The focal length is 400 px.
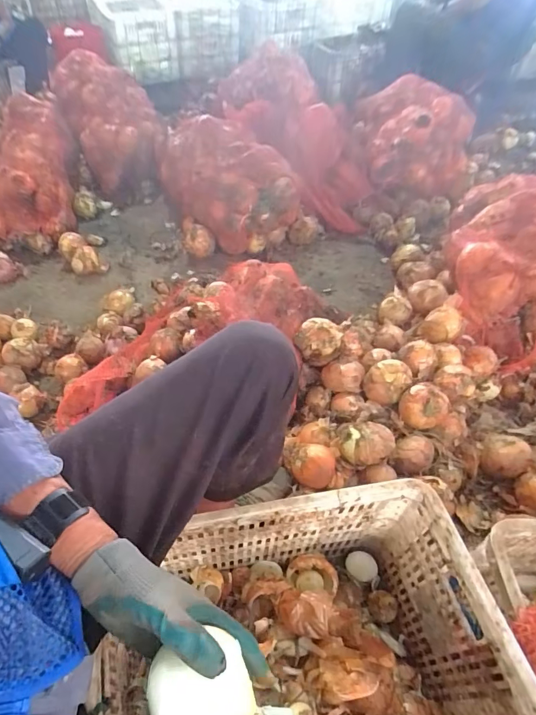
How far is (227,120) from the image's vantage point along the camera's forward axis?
162.5cm

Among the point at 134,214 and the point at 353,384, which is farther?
the point at 134,214

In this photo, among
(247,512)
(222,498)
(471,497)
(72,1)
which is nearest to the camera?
(247,512)

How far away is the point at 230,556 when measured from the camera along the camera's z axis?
0.66 metres

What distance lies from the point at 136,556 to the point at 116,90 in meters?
1.88

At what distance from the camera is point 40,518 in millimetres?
328

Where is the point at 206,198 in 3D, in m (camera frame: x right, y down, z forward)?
(-0.220, -0.485, 1.451)

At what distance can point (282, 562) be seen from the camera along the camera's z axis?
0.72m

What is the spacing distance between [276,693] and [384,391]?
646mm

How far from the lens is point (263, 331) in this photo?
49.8 centimetres

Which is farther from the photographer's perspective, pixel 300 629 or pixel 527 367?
pixel 527 367

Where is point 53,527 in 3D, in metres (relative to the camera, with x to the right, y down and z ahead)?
(-0.201, 0.161, 0.326)

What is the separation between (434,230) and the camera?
1.63 meters

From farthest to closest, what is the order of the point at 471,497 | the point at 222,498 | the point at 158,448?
the point at 471,497 > the point at 222,498 > the point at 158,448

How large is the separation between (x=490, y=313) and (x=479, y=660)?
0.81 m

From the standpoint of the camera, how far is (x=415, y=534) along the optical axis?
0.63 metres

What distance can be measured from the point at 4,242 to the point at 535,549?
66.93 inches

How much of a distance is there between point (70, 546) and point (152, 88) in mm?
2380

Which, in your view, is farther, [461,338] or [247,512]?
[461,338]

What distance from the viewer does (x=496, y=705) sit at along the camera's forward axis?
0.46 m

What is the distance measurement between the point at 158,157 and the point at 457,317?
122.3 centimetres

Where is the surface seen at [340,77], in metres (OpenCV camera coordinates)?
(0.292, -1.186, 2.190)

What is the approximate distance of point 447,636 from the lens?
553mm
